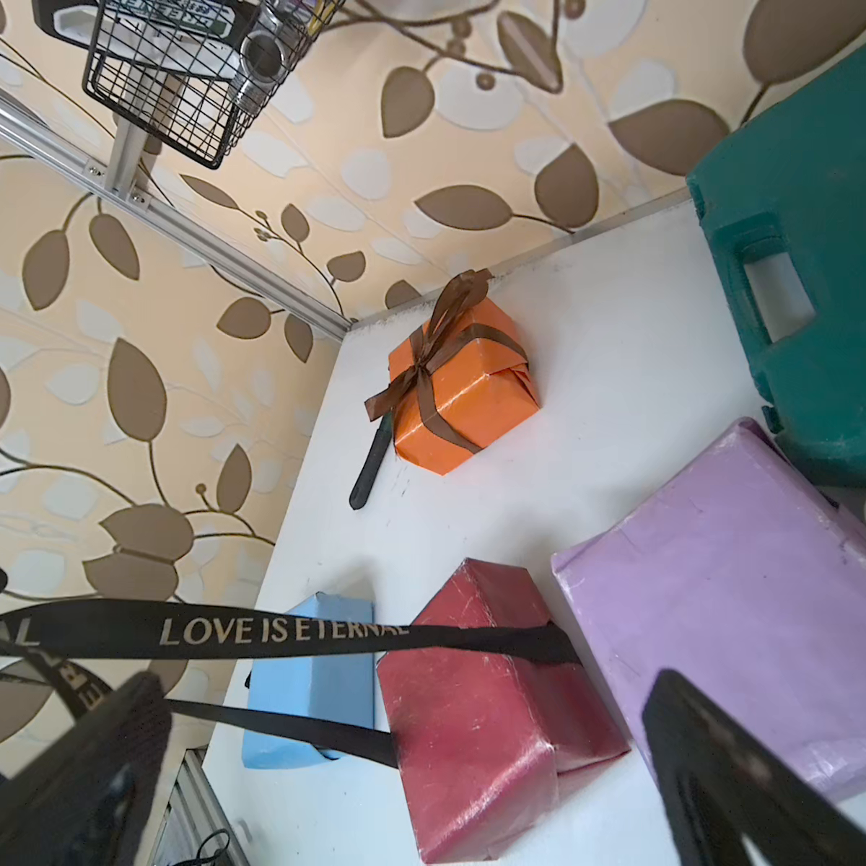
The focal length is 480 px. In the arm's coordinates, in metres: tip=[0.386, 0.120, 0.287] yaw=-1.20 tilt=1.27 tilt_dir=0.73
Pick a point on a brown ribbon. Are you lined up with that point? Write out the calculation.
Brown ribbon: at (432, 350)
Where the gripper would land if it went straight down: (819, 771)
Gap right in the image: about -0.171 m
Gap up in the image: about 0.343 m
Image right, in the arm's axes = (cos(yaw), sin(yaw)) = (cos(-1.20), sin(-1.20)) = (0.362, -0.932)
Image up, in the arm's axes = (-sin(yaw), cos(yaw)) = (0.932, 0.362)
Move = gap right * image right + gap up * image up = -0.171 * (0.362, -0.932) + 0.343 * (0.932, 0.362) = (0.258, 0.284) m
Goal = tip + move = (0.386, 0.120) + (0.258, 0.284) = (0.644, 0.404) m
Length of the move = sqrt(0.258^2 + 0.284^2) = 0.384 m
Lined up (within 0.02 m)? 0.384 >= 0.02, so no
